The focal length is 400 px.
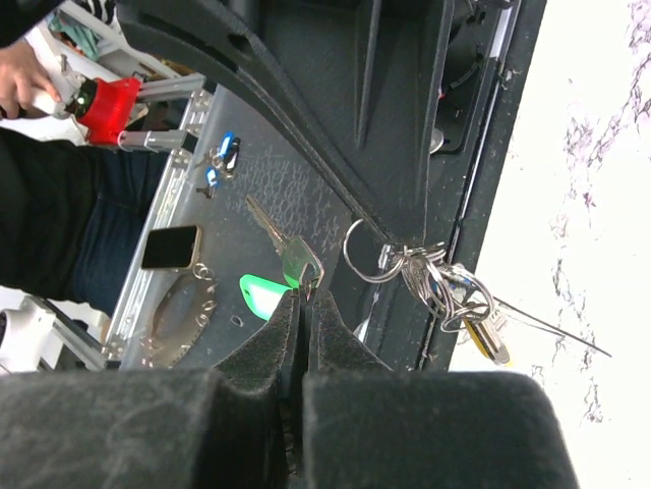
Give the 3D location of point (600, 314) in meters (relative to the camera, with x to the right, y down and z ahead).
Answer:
(0.211, 0.052, 0.305)

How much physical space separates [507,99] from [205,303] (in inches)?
18.34

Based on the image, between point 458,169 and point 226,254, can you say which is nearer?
point 458,169

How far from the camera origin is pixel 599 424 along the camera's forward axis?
0.288 m

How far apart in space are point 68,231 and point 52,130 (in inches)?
13.31

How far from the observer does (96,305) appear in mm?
928

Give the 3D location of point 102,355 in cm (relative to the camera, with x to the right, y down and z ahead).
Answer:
(-41.5, 19.7, 72.4)

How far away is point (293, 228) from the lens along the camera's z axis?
52.3 centimetres

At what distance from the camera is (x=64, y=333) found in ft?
2.716

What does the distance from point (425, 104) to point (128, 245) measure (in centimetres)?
93.5

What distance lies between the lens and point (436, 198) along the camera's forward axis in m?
0.413

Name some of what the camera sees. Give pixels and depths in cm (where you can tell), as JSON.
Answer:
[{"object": "yellow key", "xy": [483, 335]}, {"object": "green tag", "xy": [262, 297], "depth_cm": 17.2}, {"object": "green-headed key", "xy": [302, 263], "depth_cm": 15.3}, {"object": "keyring", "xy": [366, 254]}]

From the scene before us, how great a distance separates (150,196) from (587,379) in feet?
3.185

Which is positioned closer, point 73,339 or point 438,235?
point 438,235

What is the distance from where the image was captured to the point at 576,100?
1.168 feet

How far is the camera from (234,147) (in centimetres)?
64.5

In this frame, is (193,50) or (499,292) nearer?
(193,50)

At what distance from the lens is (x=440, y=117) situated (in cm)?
42.7
